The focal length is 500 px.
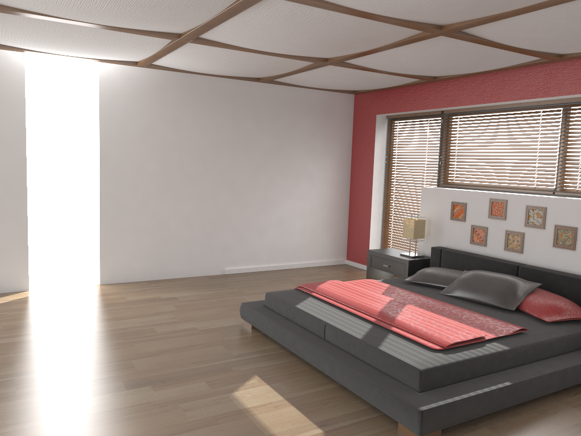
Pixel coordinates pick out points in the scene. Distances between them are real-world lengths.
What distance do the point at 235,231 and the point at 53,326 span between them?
8.68 feet

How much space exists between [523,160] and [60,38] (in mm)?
4353

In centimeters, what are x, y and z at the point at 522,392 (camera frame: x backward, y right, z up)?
(-296, 137, -103)

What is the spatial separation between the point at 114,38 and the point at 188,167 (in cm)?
214

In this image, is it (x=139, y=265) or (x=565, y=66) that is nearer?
(x=565, y=66)

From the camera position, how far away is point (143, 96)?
5618mm

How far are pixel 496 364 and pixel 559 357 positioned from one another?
614mm

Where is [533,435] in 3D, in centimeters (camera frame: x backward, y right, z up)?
(-272, 131, -117)

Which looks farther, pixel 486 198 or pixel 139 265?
pixel 139 265

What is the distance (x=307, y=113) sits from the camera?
6717 mm

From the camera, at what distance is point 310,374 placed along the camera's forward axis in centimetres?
340

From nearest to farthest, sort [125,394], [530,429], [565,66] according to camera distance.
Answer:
[530,429] < [125,394] < [565,66]

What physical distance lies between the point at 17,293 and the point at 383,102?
4.80 meters

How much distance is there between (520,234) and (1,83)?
17.1 ft

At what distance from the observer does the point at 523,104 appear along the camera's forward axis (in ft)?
16.4

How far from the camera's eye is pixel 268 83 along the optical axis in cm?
638

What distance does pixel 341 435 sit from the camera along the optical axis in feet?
8.67

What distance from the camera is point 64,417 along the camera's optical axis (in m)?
2.73

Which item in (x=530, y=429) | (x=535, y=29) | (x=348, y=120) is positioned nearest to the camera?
(x=530, y=429)

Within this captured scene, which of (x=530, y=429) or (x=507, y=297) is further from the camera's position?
(x=507, y=297)

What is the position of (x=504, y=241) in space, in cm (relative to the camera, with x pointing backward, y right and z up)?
(-492, 209, -23)

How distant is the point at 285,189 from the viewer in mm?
6669

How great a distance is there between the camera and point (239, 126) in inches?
246
